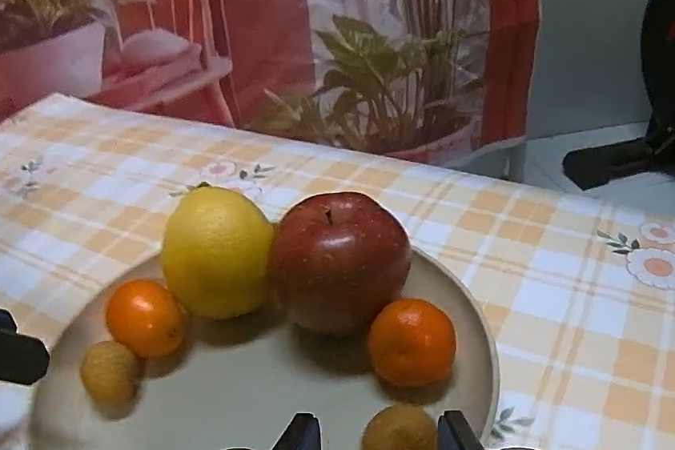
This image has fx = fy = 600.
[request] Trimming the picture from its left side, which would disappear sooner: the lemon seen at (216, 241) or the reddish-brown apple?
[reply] The lemon.
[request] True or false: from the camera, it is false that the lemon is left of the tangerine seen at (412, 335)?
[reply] False.
